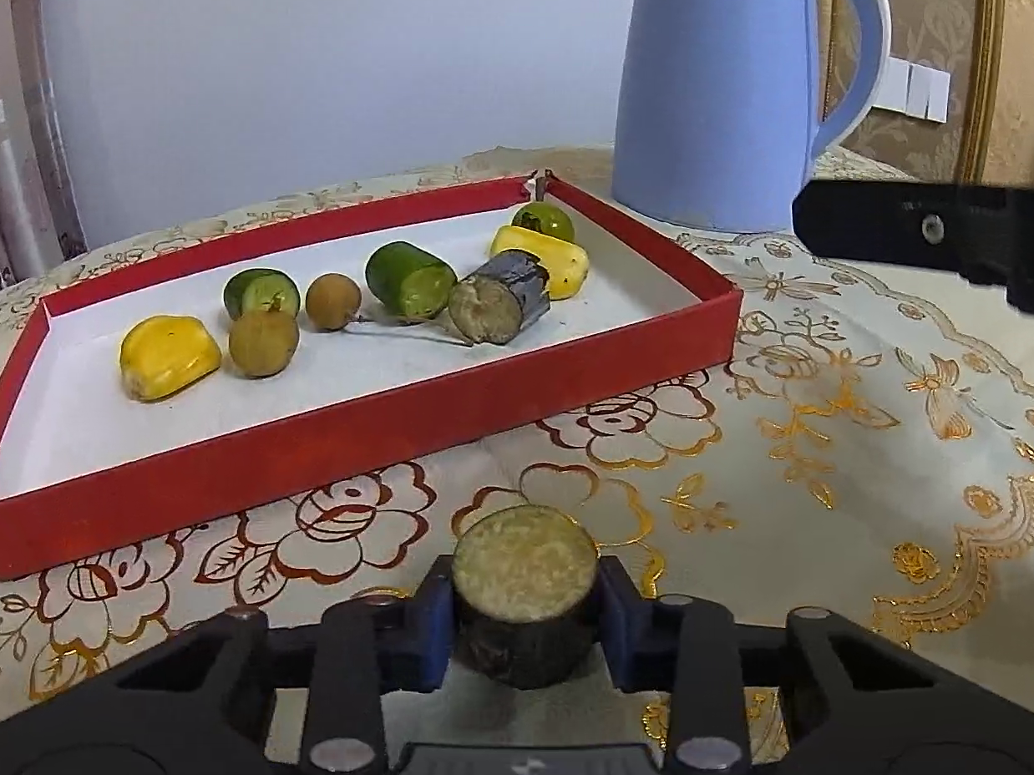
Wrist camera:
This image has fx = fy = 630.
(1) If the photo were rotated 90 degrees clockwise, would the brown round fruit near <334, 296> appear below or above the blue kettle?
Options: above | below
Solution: above
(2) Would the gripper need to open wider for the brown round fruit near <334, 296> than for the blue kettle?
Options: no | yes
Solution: no
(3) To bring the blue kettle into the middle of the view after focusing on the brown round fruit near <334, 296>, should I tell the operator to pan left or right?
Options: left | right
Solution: right
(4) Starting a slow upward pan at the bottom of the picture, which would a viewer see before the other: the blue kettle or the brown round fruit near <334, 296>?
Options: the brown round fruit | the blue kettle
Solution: the brown round fruit
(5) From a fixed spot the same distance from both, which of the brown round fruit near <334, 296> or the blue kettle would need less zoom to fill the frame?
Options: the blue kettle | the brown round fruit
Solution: the blue kettle
